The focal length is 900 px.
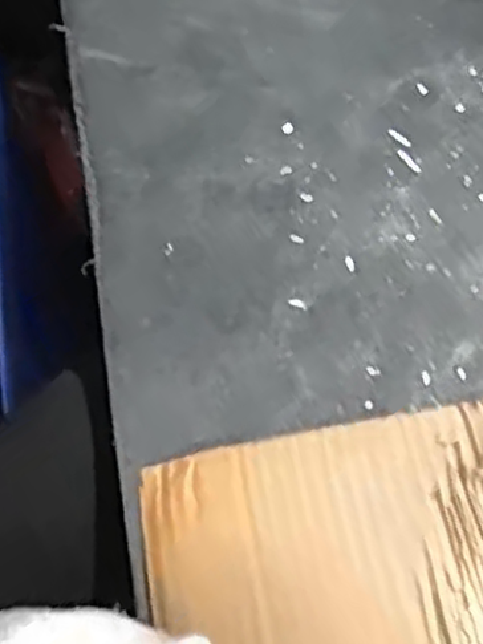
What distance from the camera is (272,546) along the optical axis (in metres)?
0.336

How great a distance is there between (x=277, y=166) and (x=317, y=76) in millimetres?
62

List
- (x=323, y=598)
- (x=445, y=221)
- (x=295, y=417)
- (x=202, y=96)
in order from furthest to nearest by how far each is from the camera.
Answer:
(x=202, y=96) → (x=445, y=221) → (x=295, y=417) → (x=323, y=598)

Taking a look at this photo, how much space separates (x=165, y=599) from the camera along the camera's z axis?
1.095 ft

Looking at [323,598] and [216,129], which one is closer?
[323,598]

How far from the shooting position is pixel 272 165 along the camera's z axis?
0.427 m

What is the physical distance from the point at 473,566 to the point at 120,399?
0.490 feet

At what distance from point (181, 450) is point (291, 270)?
9.3 cm

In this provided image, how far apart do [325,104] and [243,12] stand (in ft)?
0.271

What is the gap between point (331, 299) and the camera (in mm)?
392

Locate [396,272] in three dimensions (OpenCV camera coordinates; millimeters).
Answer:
(68, -22, 397)

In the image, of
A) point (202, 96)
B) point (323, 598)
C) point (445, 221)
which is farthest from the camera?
point (202, 96)

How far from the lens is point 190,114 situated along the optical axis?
1.461 ft

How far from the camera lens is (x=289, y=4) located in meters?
0.481

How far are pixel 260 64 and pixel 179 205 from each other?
9.8cm

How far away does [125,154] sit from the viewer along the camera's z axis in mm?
433

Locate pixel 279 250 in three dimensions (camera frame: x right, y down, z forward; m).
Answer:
(0.017, -0.032, 0.404)

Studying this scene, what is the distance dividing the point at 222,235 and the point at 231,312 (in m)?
0.041

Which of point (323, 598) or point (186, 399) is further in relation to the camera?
point (186, 399)

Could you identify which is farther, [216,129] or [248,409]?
[216,129]

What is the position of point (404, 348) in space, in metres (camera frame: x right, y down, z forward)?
(0.068, 0.011, 0.379)

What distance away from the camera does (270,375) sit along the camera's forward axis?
0.378m

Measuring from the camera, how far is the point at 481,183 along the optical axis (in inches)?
16.41
